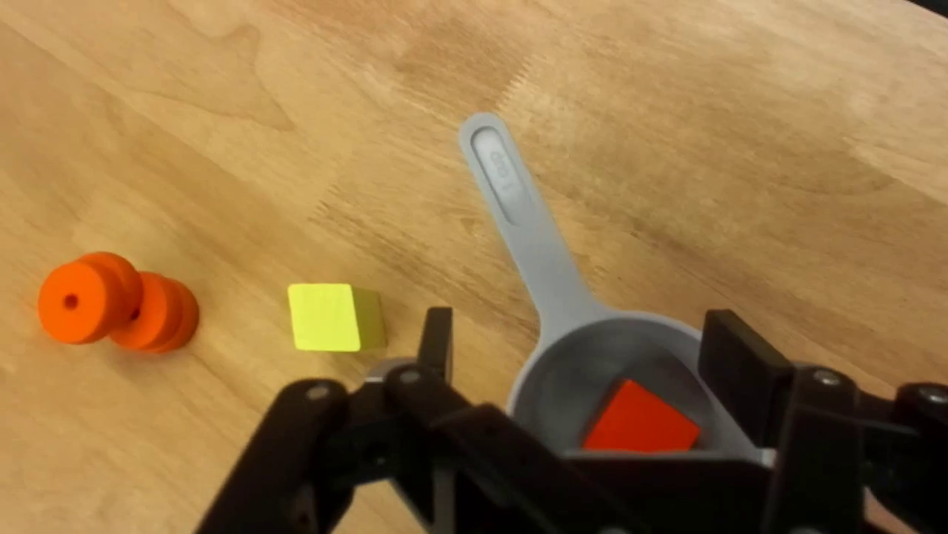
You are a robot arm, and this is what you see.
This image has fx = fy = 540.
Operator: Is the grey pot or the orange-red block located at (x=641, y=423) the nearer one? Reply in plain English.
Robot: The orange-red block sits closer.
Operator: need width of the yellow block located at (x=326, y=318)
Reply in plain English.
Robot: About 28 millimetres across.
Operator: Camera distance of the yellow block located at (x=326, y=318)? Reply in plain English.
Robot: About 226 millimetres.
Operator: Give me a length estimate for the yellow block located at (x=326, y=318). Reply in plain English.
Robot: 41 millimetres, roughly.
